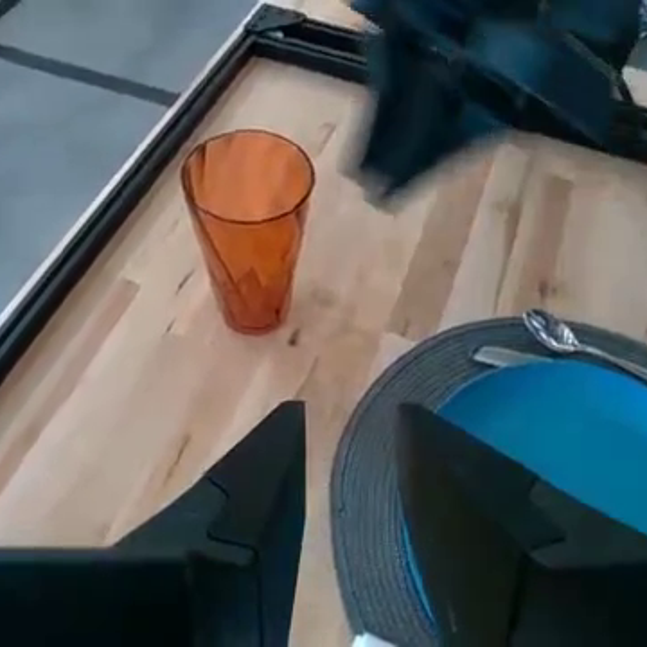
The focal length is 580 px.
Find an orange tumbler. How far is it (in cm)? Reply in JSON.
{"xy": [250, 225], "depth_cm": 39.0}
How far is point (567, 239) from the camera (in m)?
0.59
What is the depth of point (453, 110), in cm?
27.0
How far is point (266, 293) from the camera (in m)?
0.47
